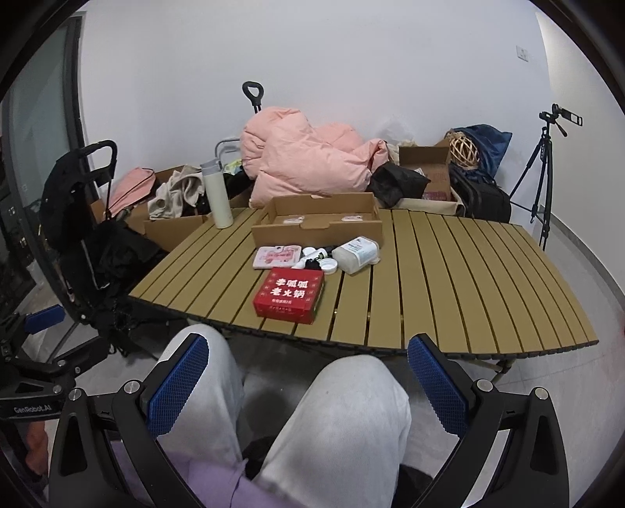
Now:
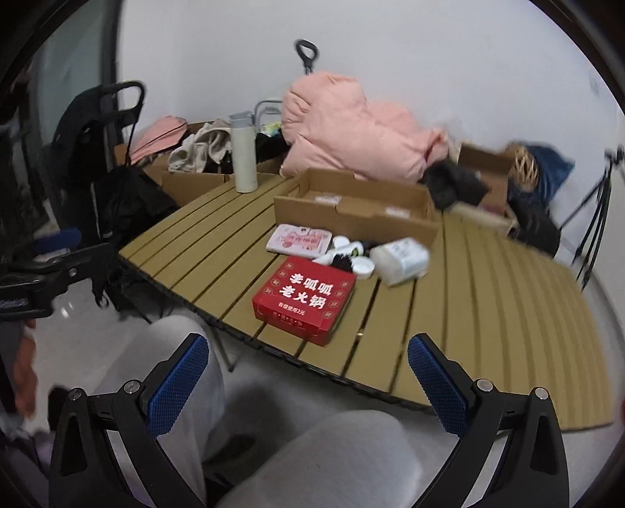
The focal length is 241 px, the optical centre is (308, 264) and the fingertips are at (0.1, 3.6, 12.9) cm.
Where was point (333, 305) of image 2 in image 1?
[311, 293]
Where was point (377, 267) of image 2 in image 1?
[339, 263]
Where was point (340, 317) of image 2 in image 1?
[317, 301]
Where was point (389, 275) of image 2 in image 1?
[349, 266]
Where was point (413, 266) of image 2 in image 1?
[366, 256]
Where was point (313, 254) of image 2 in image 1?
[290, 263]
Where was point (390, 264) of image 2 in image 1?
[348, 258]
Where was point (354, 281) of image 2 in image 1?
[323, 275]
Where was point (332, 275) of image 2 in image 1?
[306, 274]
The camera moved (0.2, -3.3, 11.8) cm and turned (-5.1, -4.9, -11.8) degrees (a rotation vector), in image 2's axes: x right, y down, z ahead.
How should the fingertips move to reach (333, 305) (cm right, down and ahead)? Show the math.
In image 1: (311, 293)
Lens distortion: small
Corrected for the turn = (311, 293) rotated by (5.1, 4.9, 11.8) degrees = (328, 274)
Shift in y = 274 − 305 = -31 px
Pixels from centre = 274 − 264 = 10 px
Depth = (focal length × move down − pixels from centre × move ahead) ÷ shift = (241 × (-3.3) − 10 × 11.8) ÷ (-31) = (-795.3 − 118) ÷ (-31) = -913.3 ÷ (-31) = 29.5 cm
Right of the camera = (x − centre x) × depth ÷ focal length = (333 − 308) × 29.5 ÷ 241 = 3.1 cm
Down from the camera = (y − centre y) × depth ÷ focal length = (305 − 264) × 29.5 ÷ 241 = 5.0 cm
From the fingertips = (right, down, depth) − fingertips = (3.1, 5.0, 29.5) − (0.1, 3.6, 12.9) = (3.0, 1.4, 16.6) cm
Between the fingers? no
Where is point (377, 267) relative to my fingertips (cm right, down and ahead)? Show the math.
In image 1: (339, 263)
Lens distortion: small
Corrected for the turn = (339, 263) rotated by (5.1, 4.9, 11.8) degrees = (362, 250)
Shift in y = 250 − 267 = -17 px
Pixels from centre = 250 − 264 = -14 px
Depth = (focal length × move down − pixels from centre × move ahead) ÷ shift = (241 × (-3.3) − (-14) × 11.8) ÷ (-17) = (-795.3 − (-165.2)) ÷ (-17) = -630.1 ÷ (-17) = 37.1 cm
Right of the camera ≈ 11.0 cm
Down from the camera ≈ 0.5 cm
From the fingertips = (right, down, depth) − fingertips = (11.0, 0.5, 37.1) − (0.1, 3.6, 12.9) = (10.9, -3.1, 24.2) cm
Between the fingers? no
